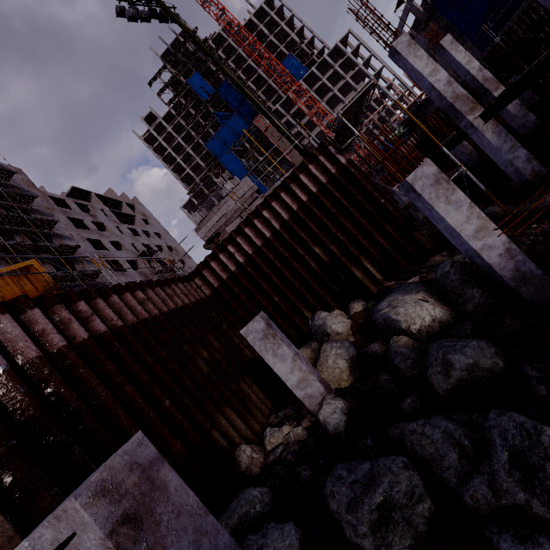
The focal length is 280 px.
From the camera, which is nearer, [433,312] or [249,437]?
[433,312]

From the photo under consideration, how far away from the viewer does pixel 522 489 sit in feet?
9.84

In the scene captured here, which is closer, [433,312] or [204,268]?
[433,312]

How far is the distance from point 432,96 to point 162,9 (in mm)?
13041

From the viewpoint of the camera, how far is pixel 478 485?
3320 millimetres

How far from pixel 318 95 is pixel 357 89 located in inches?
399

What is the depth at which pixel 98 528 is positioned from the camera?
150 cm

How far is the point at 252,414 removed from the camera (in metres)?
8.05

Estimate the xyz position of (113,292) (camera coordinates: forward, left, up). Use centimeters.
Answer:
(729, 427, -47)

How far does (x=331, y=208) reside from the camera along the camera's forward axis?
10.6m

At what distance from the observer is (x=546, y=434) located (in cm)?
341

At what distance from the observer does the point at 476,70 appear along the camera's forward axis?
47.2ft

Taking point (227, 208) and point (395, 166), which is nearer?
point (395, 166)

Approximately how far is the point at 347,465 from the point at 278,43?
3665 inches

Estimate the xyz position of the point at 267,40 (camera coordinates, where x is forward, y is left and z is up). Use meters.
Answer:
(72.75, 1.93, 61.95)

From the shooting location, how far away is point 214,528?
1.99m

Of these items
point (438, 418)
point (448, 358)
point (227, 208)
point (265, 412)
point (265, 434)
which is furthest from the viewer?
point (227, 208)

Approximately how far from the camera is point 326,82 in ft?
220

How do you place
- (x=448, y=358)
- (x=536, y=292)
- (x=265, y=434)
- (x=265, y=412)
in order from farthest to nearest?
(x=265, y=412)
(x=265, y=434)
(x=536, y=292)
(x=448, y=358)

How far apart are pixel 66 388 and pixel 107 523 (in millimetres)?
3777

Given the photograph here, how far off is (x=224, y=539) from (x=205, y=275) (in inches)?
393

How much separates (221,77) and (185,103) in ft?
39.5

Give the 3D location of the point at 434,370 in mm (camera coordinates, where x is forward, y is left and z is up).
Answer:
(5219, -3025, -1818)
